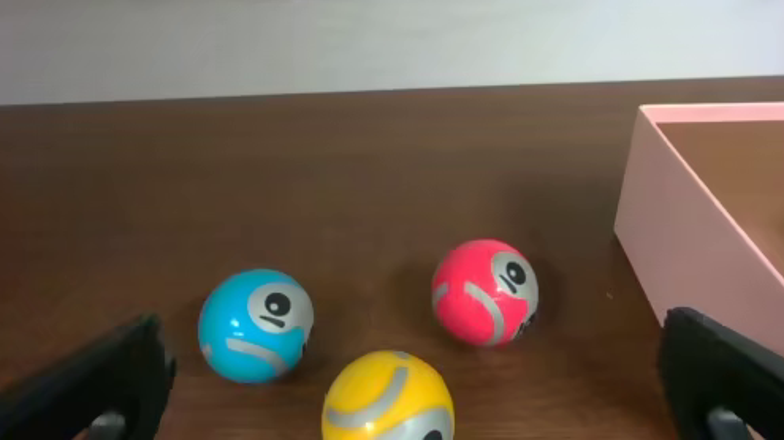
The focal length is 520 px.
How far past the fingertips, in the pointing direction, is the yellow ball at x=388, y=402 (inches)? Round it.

Looks like 3 inches.

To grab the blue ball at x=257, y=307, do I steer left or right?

I'm going with left.

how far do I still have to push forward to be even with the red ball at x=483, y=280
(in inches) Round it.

Estimated 6 inches.

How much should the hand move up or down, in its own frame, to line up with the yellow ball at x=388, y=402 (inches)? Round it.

Move 4 inches down.

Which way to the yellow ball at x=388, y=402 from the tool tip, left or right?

Left, no doubt.

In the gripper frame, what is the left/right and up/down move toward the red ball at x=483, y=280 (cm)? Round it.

To center the red ball at x=483, y=280 on the tool axis, the gripper moves 3 centimetres to the right and 11 centimetres down.

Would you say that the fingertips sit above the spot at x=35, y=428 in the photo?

Yes.

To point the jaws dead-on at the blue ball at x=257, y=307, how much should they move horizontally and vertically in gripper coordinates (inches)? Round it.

Shift 3 inches to the left and 4 inches down.

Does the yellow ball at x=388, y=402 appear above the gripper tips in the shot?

No.

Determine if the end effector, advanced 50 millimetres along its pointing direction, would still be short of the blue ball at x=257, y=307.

Yes

